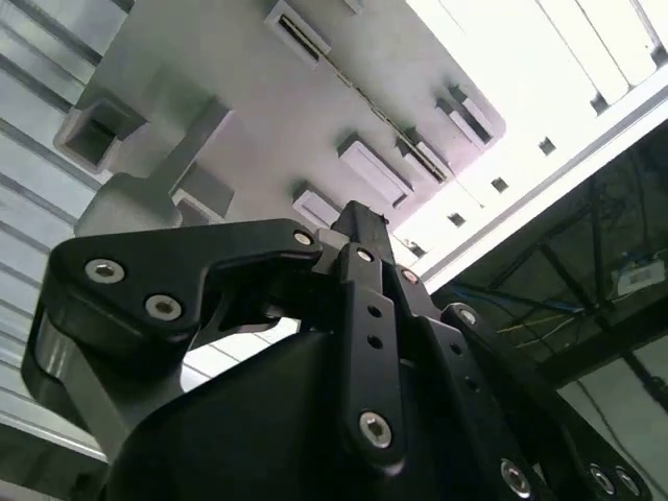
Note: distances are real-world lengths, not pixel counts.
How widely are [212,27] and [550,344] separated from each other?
1.618 metres

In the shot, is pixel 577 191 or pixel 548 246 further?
pixel 548 246

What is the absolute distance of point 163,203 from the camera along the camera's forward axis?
15.5 centimetres

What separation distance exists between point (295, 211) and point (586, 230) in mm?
1234

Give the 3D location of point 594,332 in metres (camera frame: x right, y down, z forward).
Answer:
(0.949, 0.308, 1.484)

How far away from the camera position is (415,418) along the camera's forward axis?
8.1cm

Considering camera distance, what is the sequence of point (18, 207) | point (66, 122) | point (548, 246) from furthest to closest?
point (548, 246) → point (18, 207) → point (66, 122)

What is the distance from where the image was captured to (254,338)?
390 mm

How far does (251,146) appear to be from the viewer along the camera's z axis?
0.275m

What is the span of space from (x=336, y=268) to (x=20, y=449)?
219.5 centimetres

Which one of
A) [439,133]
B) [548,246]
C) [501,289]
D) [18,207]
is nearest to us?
[439,133]

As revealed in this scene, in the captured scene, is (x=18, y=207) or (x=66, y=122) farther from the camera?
(x=18, y=207)

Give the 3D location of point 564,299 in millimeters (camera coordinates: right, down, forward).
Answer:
(786, 175, 1394)

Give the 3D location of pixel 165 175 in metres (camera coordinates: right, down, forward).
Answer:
(-0.068, -0.029, 0.167)

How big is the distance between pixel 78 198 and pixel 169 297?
27.9 cm

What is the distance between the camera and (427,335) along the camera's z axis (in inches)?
3.86

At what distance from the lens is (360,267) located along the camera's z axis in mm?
117

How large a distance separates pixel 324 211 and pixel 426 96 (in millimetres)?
101

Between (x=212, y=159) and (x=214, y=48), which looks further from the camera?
(x=212, y=159)

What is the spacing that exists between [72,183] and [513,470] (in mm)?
325

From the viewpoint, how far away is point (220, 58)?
0.807ft

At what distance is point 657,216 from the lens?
4.117 feet

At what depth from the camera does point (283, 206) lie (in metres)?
0.300
